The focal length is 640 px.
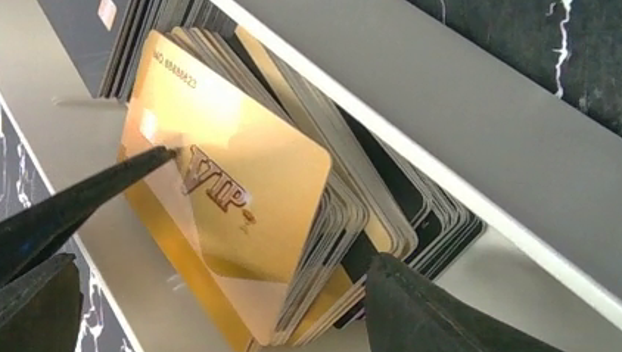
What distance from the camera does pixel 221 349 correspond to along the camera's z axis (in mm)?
178

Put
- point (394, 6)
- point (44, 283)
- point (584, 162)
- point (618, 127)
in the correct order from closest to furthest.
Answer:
point (44, 283)
point (584, 162)
point (618, 127)
point (394, 6)

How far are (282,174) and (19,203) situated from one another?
38.8cm

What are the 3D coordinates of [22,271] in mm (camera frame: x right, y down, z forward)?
(-70, 23, 148)

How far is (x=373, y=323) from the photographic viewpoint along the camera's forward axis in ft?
0.47

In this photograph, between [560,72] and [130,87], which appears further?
[130,87]

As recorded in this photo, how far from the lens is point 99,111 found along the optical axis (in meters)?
0.26

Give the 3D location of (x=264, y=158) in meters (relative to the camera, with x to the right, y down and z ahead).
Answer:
(-0.012, -0.004, 0.154)

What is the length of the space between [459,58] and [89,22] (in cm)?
11.9

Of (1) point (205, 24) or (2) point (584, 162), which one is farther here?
(1) point (205, 24)

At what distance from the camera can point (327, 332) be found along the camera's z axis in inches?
7.87

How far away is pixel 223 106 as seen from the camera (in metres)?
0.17

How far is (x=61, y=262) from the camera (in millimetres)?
128

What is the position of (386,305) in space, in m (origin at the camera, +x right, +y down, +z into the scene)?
(0.015, 0.026, 0.131)

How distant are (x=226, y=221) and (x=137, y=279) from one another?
4.1 cm

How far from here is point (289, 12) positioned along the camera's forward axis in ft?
0.47

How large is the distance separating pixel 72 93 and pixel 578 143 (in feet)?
0.66

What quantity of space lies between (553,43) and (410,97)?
0.195 ft

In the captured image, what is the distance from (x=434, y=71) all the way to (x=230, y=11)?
0.05 metres

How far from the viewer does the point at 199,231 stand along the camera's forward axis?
17.6 centimetres

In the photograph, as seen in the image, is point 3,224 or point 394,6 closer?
point 3,224

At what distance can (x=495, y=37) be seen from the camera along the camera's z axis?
7.06 inches

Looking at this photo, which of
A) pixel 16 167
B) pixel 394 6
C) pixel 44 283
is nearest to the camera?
pixel 44 283
